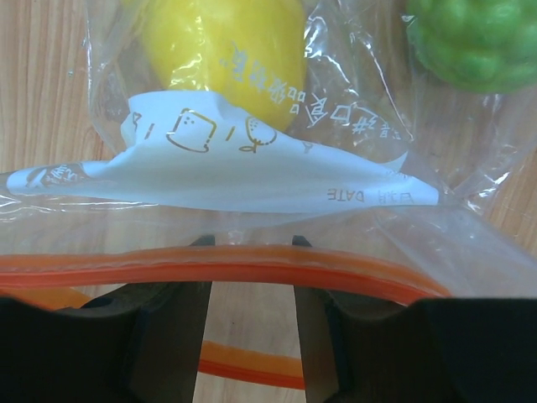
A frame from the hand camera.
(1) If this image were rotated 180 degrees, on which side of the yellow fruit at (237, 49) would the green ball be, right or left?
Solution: left
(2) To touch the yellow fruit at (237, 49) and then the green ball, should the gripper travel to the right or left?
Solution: right
